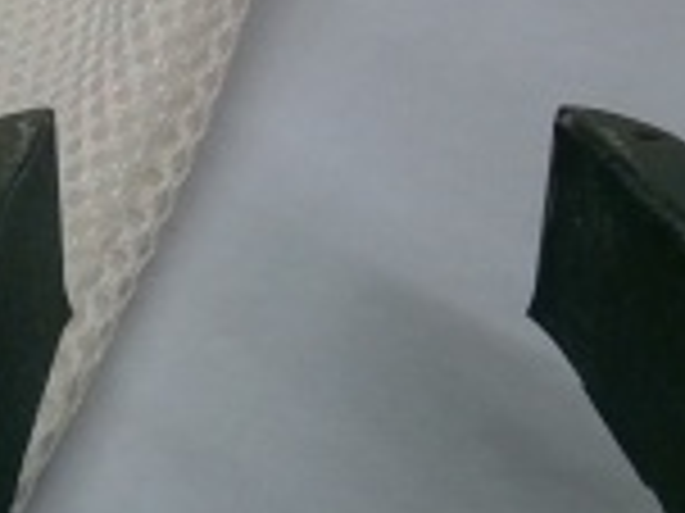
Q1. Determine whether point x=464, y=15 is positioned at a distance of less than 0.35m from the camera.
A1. Yes

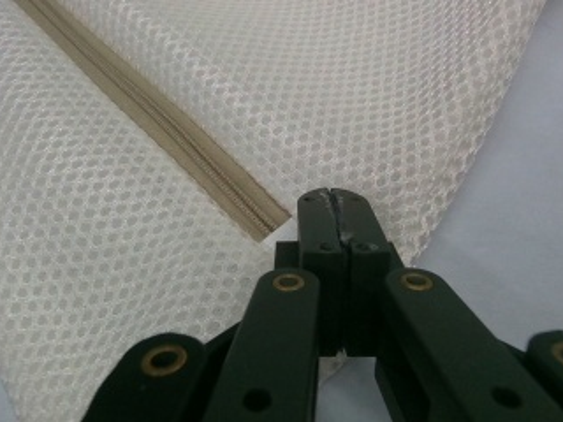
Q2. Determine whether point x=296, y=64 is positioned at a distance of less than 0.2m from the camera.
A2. Yes

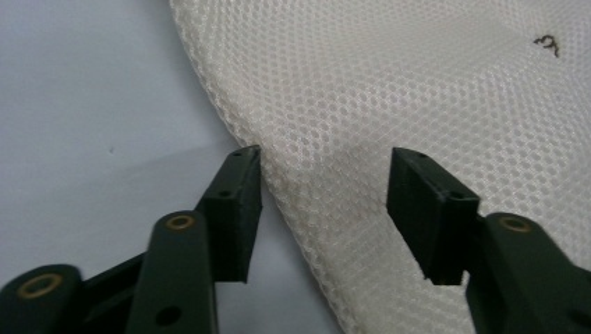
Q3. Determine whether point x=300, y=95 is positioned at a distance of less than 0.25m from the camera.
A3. Yes

